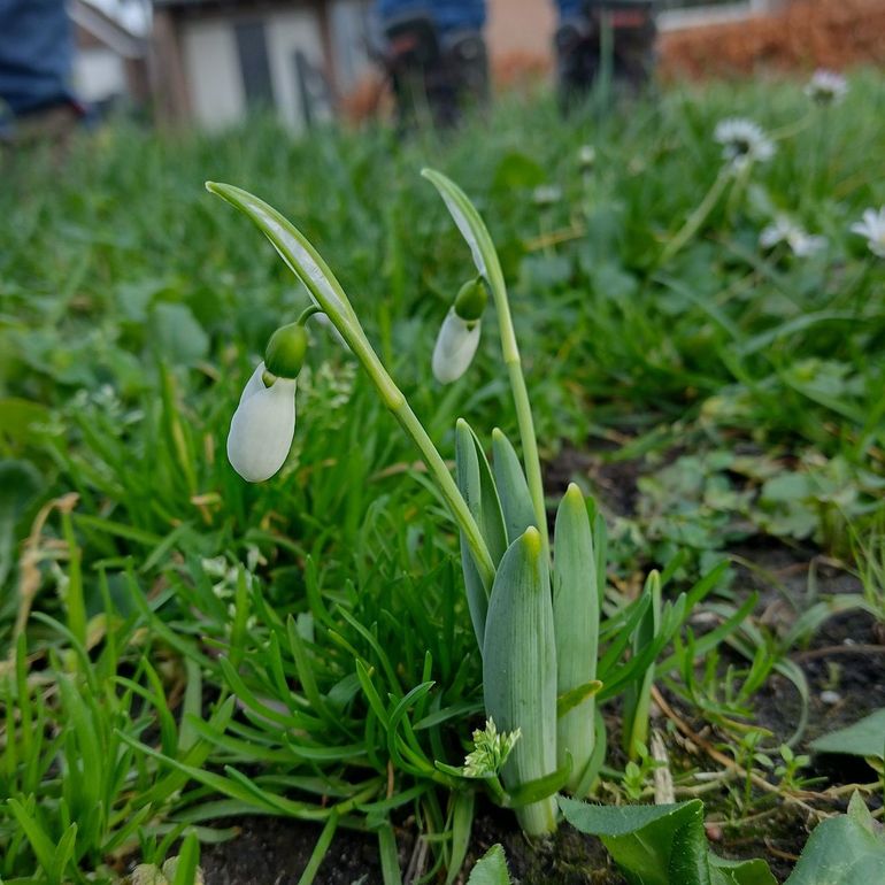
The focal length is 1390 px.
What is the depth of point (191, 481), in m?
0.337
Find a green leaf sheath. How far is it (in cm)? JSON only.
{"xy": [574, 628], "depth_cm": 24.4}
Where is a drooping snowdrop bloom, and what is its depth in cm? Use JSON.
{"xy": [268, 408], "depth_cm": 22.0}
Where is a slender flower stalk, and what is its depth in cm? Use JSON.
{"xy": [361, 351], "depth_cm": 21.8}
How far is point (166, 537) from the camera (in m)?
0.330
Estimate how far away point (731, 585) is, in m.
0.327
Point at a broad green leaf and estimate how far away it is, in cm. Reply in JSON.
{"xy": [524, 670], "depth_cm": 23.4}
